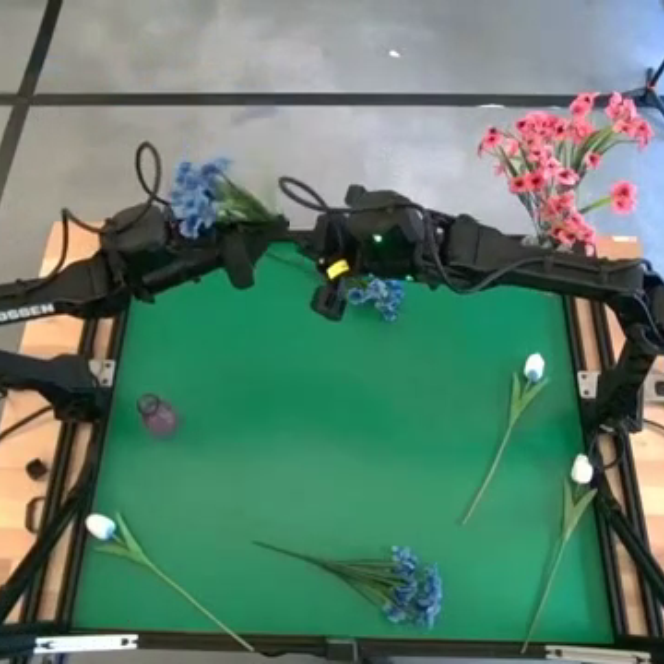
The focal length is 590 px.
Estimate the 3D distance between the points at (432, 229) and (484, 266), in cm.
7.5
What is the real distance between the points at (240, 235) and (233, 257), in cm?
5.2
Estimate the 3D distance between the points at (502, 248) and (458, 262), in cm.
5.8
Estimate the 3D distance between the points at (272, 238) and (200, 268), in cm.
10.2
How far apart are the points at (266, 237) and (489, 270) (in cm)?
29.2
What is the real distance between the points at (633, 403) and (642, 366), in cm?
12.0
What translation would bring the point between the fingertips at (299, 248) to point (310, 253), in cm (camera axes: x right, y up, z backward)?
1.7, -1.2, 3.0
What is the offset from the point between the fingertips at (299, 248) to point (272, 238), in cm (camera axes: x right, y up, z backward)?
-3.3, 0.3, 6.3
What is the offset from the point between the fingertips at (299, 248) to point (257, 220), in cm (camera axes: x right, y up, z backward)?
-5.5, 3.1, 4.6
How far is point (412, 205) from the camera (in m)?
0.644
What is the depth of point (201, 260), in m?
0.752
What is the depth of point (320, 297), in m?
0.755
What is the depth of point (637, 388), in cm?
85.8
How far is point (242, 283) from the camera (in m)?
0.715
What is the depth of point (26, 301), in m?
0.704
